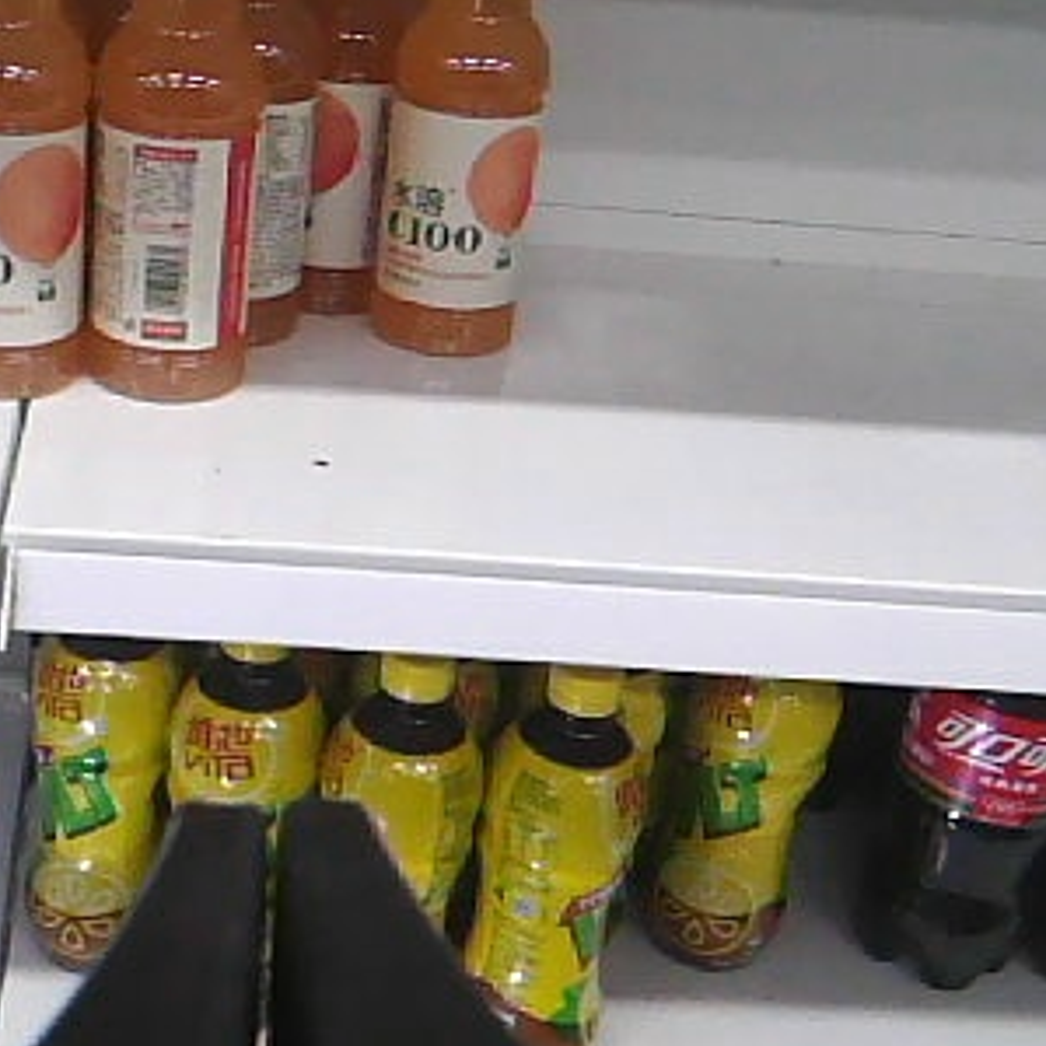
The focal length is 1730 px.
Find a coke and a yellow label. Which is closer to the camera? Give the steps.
Coke: pixel (988, 760), depth ≈ 79.1 cm
Yellow label: pixel (561, 823), depth ≈ 70.5 cm
Compare the depths: 70.5 < 79.1
Closer to the camera: yellow label
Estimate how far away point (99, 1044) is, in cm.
8.5
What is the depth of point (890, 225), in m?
0.89
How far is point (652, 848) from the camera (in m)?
0.85
